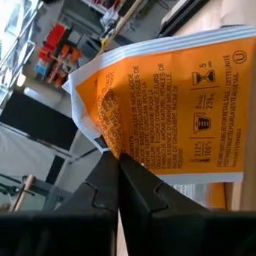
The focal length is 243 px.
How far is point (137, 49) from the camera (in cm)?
9.2
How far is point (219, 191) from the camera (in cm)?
27.4
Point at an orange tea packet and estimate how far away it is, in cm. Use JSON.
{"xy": [175, 91], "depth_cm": 9.3}
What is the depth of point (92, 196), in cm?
6.7
